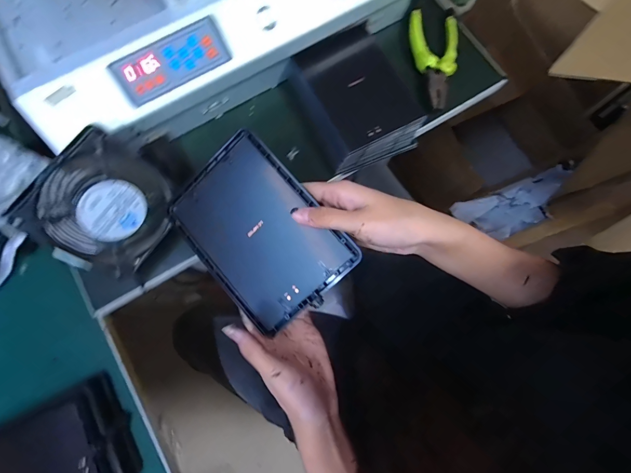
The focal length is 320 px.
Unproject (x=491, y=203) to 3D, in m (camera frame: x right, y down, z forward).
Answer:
(0.344, -0.066, 0.635)

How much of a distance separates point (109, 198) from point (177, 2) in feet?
0.67

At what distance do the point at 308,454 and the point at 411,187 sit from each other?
617 millimetres

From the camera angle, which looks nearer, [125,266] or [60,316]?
[125,266]

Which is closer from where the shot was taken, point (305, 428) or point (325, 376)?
point (305, 428)

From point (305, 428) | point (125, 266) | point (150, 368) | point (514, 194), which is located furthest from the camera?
point (150, 368)

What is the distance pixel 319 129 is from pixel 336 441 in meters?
0.34

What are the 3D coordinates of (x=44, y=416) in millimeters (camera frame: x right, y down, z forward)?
(-291, 194, 335)

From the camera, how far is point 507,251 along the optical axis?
0.32 m

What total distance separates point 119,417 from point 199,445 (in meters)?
0.87

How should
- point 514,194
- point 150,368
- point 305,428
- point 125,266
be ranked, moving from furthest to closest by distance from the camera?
point 150,368, point 514,194, point 125,266, point 305,428

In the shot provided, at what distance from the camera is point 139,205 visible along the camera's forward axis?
32.8 centimetres

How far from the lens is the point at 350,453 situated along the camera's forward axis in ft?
0.95

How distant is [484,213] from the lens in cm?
65.3

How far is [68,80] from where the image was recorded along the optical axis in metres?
0.29

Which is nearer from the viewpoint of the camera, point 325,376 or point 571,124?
point 325,376

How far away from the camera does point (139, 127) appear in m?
0.33

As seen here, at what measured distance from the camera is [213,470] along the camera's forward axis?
1.04 meters

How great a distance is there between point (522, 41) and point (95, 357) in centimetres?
94.2

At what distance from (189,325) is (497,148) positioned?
94.7 cm

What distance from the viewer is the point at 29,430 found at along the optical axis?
330 mm

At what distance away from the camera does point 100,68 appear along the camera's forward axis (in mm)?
303

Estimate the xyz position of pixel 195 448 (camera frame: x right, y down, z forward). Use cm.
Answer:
(-39.2, 69.1, 103.3)
